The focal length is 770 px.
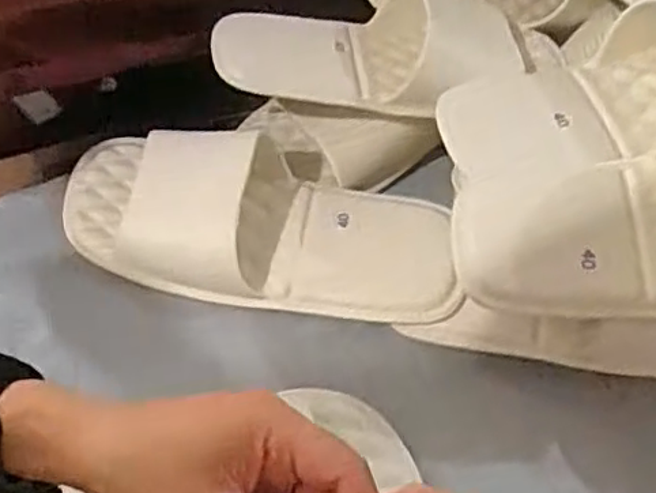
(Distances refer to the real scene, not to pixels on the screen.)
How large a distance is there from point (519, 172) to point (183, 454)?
23.9 centimetres

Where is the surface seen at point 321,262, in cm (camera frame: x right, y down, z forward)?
(-0.4, 0.9, 46.2)

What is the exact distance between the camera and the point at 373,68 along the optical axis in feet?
1.610

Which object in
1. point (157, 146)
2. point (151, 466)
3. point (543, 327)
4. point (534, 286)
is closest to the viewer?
point (151, 466)

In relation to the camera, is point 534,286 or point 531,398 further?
point 531,398

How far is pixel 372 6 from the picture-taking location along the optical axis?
50.7 centimetres

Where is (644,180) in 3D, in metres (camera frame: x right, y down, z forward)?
(0.163, -0.034, 0.414)

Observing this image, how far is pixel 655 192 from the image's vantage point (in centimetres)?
41.1

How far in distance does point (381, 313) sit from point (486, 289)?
77 millimetres

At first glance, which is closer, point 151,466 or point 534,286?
point 151,466

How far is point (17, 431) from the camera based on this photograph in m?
0.293

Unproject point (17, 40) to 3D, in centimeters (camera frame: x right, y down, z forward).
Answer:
(-18.5, -12.3, 44.6)

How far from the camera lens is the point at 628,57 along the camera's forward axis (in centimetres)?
47.5

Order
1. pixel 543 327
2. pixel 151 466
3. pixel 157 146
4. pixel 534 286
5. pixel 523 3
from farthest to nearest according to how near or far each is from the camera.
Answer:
pixel 523 3 > pixel 157 146 > pixel 543 327 > pixel 534 286 > pixel 151 466

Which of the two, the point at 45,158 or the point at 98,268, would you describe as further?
the point at 45,158

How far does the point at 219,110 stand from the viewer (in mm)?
538

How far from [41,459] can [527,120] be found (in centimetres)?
31.2

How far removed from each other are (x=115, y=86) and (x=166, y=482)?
1.021ft

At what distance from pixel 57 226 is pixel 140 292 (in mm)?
68

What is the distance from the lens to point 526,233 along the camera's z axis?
0.400 meters

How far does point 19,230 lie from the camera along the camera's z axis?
47.0 centimetres

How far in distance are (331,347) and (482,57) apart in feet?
0.644

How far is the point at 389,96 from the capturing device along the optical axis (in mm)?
465
